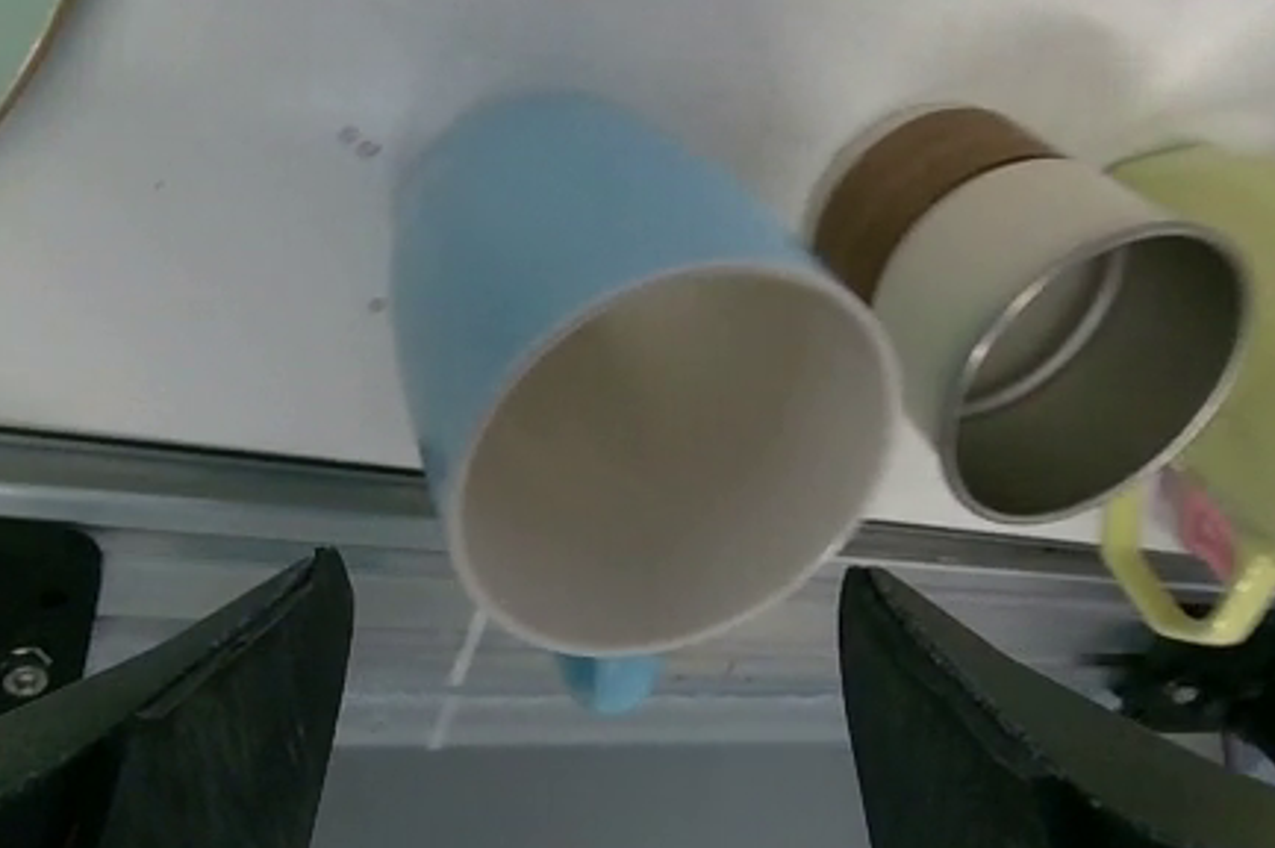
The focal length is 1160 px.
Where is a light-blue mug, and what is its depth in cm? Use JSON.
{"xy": [652, 396], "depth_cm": 24.5}
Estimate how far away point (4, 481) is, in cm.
26.4
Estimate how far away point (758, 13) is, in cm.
26.1
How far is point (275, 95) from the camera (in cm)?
23.6
